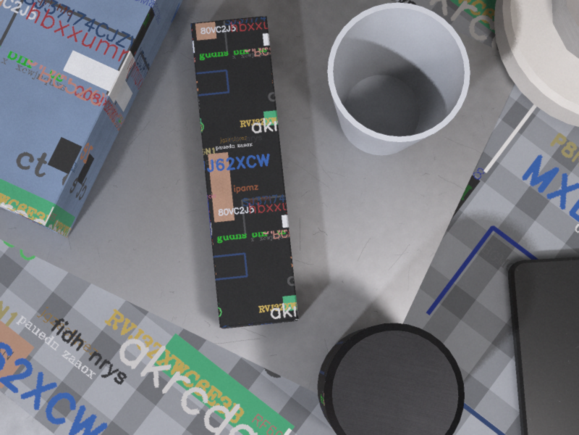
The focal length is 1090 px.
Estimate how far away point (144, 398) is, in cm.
68.0
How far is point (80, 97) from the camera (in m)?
0.633
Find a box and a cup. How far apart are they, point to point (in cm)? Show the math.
Box: pixel (244, 172), depth ≈ 65.7 cm
Cup: pixel (396, 77), depth ≈ 69.8 cm
Gap across the image ≈ 11.4 cm
Depth gap = 69.8 - 65.7 = 4.1 cm
Total distance = sqrt(gap across the image^2 + depth gap^2) = sqrt(11.4^2 + 4.1^2) = 12.1 cm
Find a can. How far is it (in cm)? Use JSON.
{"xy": [391, 383], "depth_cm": 57.1}
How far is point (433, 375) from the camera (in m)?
0.572
